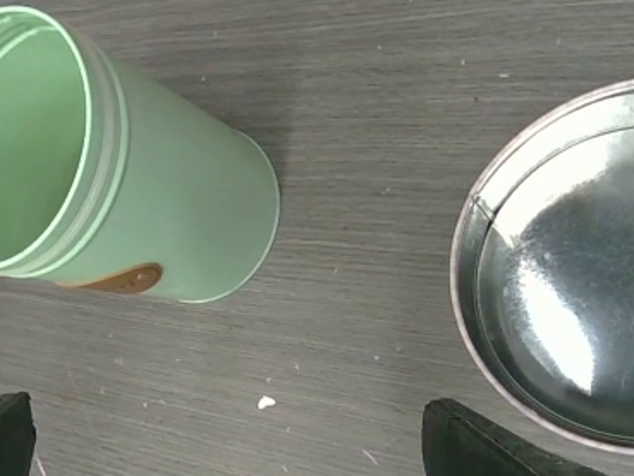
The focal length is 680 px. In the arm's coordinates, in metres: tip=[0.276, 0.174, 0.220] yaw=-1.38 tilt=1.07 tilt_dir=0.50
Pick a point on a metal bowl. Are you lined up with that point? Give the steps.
Metal bowl: pixel (624, 253)
Where the gripper would land, going straight down: (439, 408)
Gap right in the image ≈ 0.084 m
Gap up in the image ≈ 0.065 m
Image right, in the arm's axes = (cos(yaw), sin(yaw)) = (cos(-1.38), sin(-1.38)) = (0.190, -0.982)
Image up, in the arm's axes = (-sin(yaw), cos(yaw)) = (0.982, 0.190)
Move = gap right × image right + gap up × image up = 0.084 × (0.190, -0.982) + 0.065 × (0.982, 0.190) = (0.080, -0.070) m
Goal = tip + move = (0.276, 0.174) + (0.080, -0.070) = (0.356, 0.104) m
Distance to move = √(0.080² + (-0.070)²) = 0.106 m
Lined up (within 0.02 m)? 0.106 ≥ 0.02, so no
